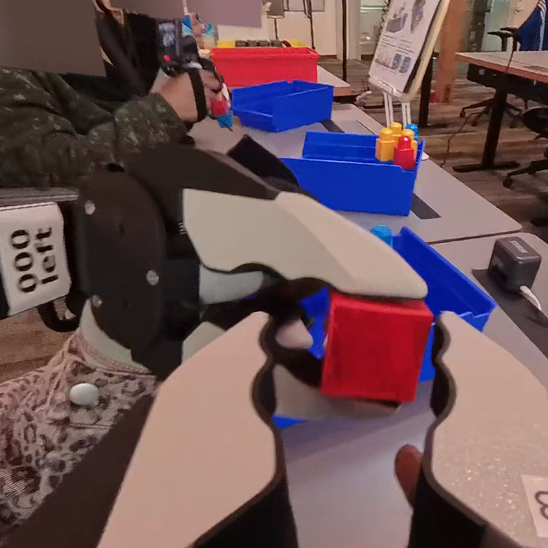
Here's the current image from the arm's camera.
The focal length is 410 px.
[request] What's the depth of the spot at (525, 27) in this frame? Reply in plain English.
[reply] The depth is 149.6 in.
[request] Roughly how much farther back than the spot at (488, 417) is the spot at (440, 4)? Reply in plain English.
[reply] Estimated 34.4 in.
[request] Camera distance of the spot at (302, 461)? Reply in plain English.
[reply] It's about 15.5 in away.
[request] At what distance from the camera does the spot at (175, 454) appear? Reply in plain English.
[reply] Its depth is about 3.1 in.
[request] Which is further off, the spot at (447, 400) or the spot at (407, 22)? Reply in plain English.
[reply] Looks like the spot at (407, 22).
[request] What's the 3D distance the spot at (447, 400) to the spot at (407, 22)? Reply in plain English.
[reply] I get 48.3 in.
